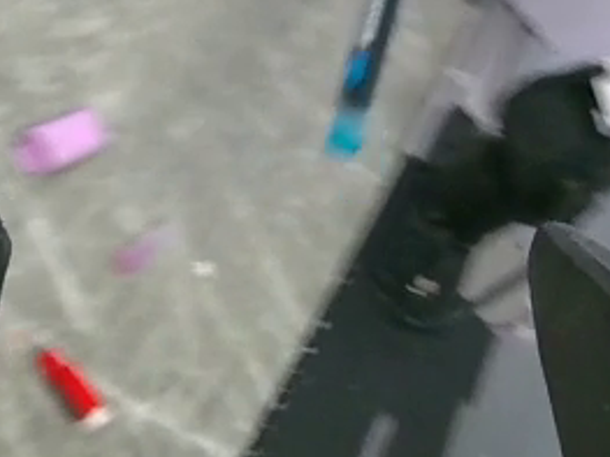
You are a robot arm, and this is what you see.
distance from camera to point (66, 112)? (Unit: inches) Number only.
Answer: 18.5
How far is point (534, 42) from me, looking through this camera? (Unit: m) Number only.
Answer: 0.853
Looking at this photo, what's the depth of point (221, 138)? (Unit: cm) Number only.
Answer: 53.8
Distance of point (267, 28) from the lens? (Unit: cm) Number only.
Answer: 60.2
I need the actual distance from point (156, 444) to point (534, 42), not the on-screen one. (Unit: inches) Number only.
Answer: 22.7
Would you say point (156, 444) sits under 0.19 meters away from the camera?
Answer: no
